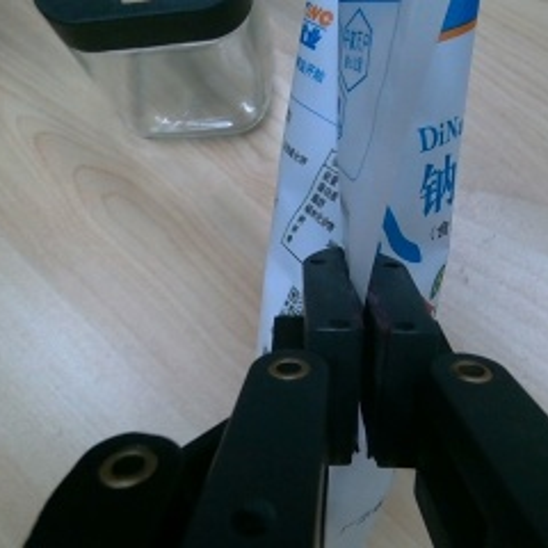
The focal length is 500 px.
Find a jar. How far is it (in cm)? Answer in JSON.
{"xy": [174, 53], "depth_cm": 17.7}
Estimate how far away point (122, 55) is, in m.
0.176
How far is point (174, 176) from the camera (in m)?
0.234
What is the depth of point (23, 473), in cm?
20.3
